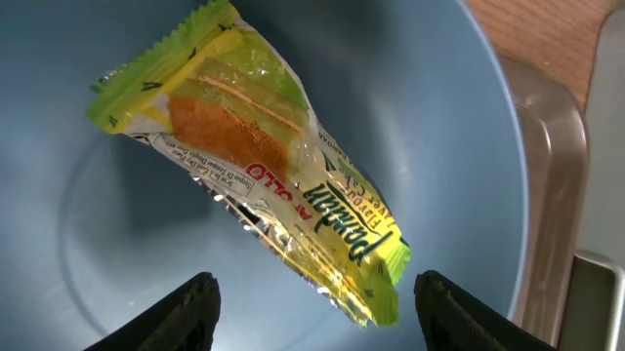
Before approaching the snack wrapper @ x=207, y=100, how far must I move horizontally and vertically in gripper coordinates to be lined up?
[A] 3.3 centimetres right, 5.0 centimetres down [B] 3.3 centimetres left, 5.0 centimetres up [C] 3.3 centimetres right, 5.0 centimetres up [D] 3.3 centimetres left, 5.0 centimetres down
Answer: [B]
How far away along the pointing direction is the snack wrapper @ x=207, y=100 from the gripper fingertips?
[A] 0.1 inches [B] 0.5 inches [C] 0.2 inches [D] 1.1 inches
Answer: [D]
